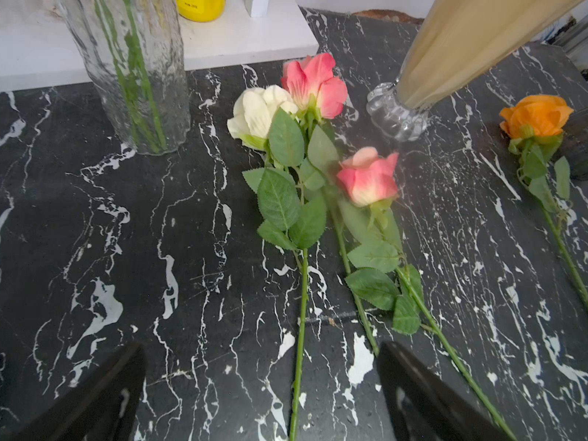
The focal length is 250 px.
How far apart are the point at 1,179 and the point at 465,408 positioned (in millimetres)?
346

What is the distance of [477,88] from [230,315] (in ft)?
1.723

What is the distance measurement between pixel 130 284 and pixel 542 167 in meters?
0.510

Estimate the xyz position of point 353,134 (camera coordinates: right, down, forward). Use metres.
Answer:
(0.077, -0.108, 0.341)

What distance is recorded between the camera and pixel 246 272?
9.39 inches

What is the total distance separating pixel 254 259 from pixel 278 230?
0.037 m

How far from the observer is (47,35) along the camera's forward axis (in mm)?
236

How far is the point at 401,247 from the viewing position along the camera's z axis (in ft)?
0.975

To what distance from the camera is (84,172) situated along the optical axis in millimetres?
219

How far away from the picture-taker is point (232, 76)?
31.4 cm

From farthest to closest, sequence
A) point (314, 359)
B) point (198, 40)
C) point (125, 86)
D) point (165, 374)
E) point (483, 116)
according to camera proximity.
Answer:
point (483, 116), point (198, 40), point (314, 359), point (165, 374), point (125, 86)

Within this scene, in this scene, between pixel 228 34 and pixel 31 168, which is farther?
pixel 228 34

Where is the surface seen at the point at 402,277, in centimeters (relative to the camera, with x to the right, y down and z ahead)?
(11.1, 5.6, 27.8)

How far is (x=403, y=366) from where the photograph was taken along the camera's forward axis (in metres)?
0.093

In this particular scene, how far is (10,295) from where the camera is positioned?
0.562 ft

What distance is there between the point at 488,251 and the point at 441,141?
0.502 feet

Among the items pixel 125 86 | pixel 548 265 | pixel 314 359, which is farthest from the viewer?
pixel 548 265

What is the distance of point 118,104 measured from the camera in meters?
0.186

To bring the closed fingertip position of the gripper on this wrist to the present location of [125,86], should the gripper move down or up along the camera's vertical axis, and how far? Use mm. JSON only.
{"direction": "up", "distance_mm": 143}

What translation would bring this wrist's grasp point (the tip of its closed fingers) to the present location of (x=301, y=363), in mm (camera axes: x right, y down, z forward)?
(17, 69, 126)

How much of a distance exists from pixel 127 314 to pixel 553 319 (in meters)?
0.464

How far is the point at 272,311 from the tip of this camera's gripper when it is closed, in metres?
0.143

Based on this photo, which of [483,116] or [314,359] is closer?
[314,359]

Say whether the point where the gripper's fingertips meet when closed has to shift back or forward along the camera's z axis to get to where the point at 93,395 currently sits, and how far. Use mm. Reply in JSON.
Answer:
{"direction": "back", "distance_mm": 35}

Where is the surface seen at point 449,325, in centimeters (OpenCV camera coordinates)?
(16.3, 10.5, 28.9)

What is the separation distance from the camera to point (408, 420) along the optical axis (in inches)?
3.63

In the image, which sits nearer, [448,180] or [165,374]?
[165,374]
